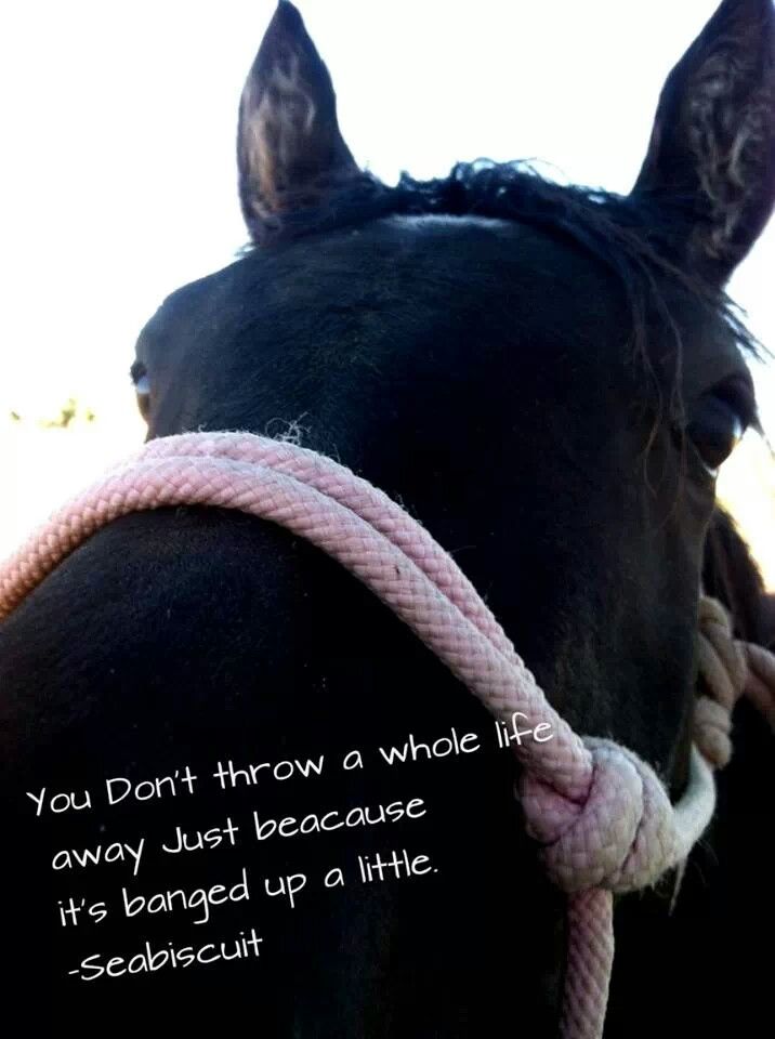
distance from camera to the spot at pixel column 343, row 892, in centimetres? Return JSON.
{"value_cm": 37.1}
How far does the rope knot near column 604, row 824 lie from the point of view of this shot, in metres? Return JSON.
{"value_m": 0.407}
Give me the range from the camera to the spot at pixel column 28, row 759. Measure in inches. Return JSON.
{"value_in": 14.2}
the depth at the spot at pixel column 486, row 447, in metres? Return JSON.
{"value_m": 0.441}
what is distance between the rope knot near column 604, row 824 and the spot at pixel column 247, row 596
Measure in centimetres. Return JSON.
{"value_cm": 11.4}
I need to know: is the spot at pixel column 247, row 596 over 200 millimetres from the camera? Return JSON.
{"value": true}
